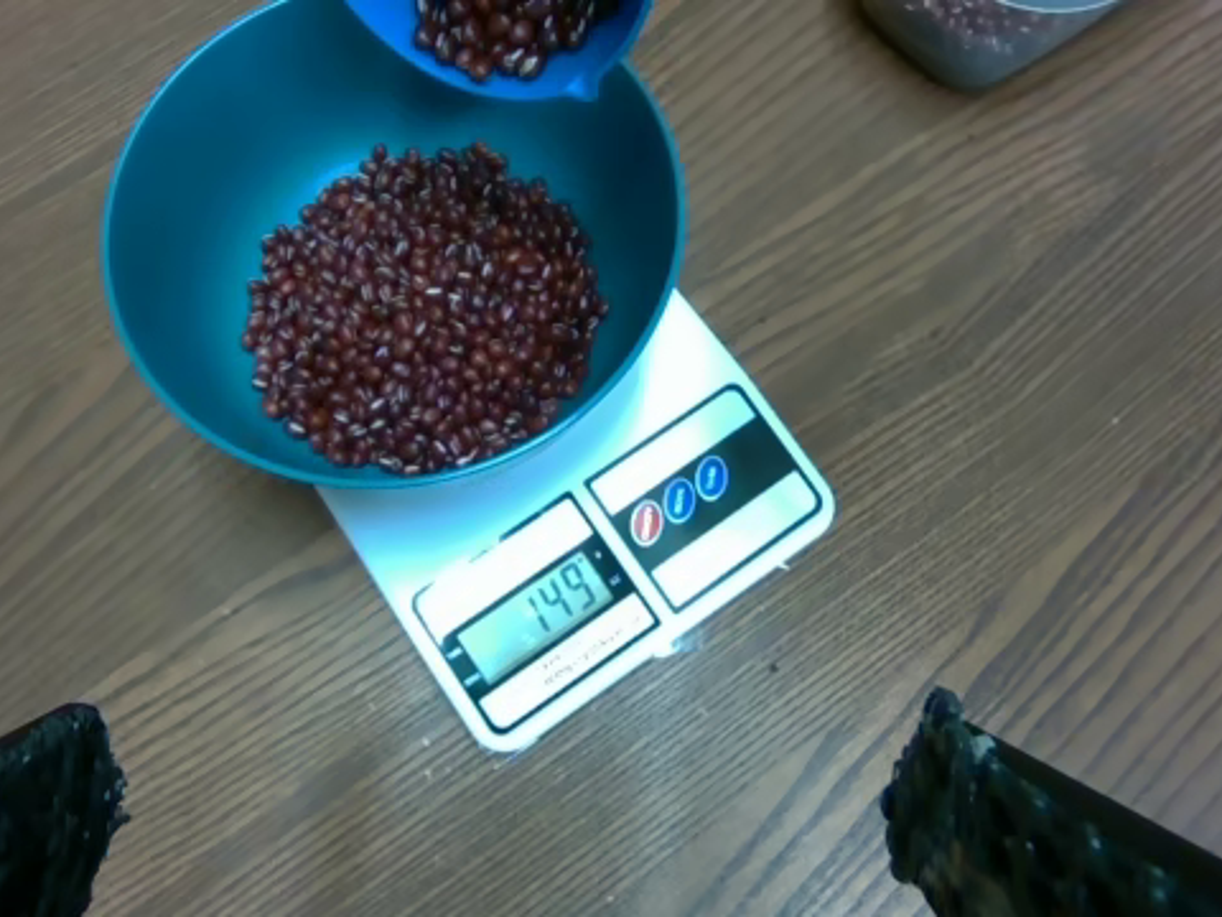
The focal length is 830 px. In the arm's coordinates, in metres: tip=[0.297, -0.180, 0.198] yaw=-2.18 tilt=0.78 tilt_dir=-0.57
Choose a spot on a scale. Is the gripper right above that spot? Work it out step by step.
Scale: pixel (737, 497)
Where the gripper would land: (535, 742)
Offset right in the picture: about 0.072 m
Offset up in the picture: about 0.083 m
Picture right, in the arm's axes = (cos(yaw), sin(yaw)) = (cos(-2.18), sin(-2.18)) = (-0.572, -0.820)
Picture up, in the arm's axes = (-sin(yaw), cos(yaw)) = (0.820, -0.572)
Move = offset right * picture right + offset up * picture up = 0.072 * (-0.572, -0.820) + 0.083 * (0.820, -0.572) = (0.027, -0.107) m
Target = tip + move = (0.297, -0.180) + (0.027, -0.107) = (0.324, -0.287) m
Distance to move = sqrt(0.027^2 + (-0.107)^2) = 0.110 m
Lined up (within 0.02 m)? 0.110 >= 0.02, so no
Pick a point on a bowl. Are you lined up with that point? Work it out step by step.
Bowl: pixel (187, 281)
Where the gripper would land: (535, 742)
Offset right in the picture: about -0.114 m
Offset up in the picture: about 0.142 m
Picture right, in the arm's axes = (cos(yaw), sin(yaw)) = (cos(-2.18), sin(-2.18)) = (-0.572, -0.820)
Picture up, in the arm's axes = (-sin(yaw), cos(yaw)) = (0.820, -0.572)
Move = offset right * picture right + offset up * picture up = -0.114 * (-0.572, -0.820) + 0.142 * (0.820, -0.572) = (0.182, 0.012) m
Target = tip + move = (0.297, -0.180) + (0.182, 0.012) = (0.479, -0.168) m
Distance to move = sqrt(0.182^2 + 0.012^2) = 0.182 m
Lined up (within 0.02 m)? 0.182 >= 0.02, so no
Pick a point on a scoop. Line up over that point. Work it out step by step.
Scoop: pixel (505, 39)
Where the gripper would land: (535, 742)
Offset right in the picture: about -0.008 m
Offset up in the picture: about 0.203 m
Picture right, in the arm's axes = (cos(yaw), sin(yaw)) = (cos(-2.18), sin(-2.18)) = (-0.572, -0.820)
Picture up, in the arm's axes = (-sin(yaw), cos(yaw)) = (0.820, -0.572)
Move = offset right * picture right + offset up * picture up = -0.008 * (-0.572, -0.820) + 0.203 * (0.820, -0.572) = (0.171, -0.110) m
Target = tip + move = (0.297, -0.180) + (0.171, -0.110) = (0.468, -0.290) m
Distance to move = sqrt(0.171^2 + (-0.110)^2) = 0.203 m
Lined up to begin with (within 0.02 m)? 0.203 >= 0.02, so no
